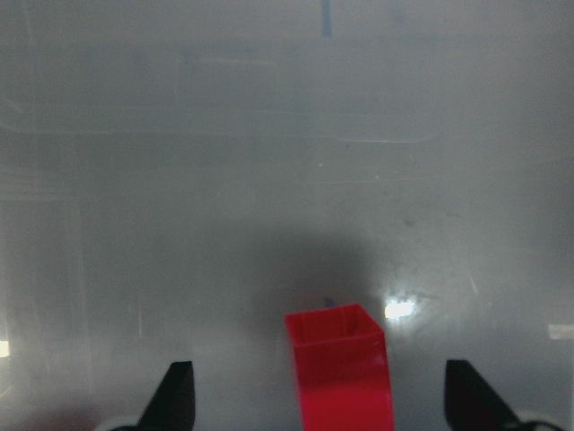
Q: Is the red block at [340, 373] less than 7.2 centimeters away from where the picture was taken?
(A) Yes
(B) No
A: (B) No
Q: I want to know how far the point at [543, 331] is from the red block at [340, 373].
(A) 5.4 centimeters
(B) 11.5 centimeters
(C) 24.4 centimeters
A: (B) 11.5 centimeters
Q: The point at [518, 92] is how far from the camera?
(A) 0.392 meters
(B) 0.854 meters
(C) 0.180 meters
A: (C) 0.180 meters
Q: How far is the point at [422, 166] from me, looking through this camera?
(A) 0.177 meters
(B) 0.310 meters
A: (A) 0.177 meters
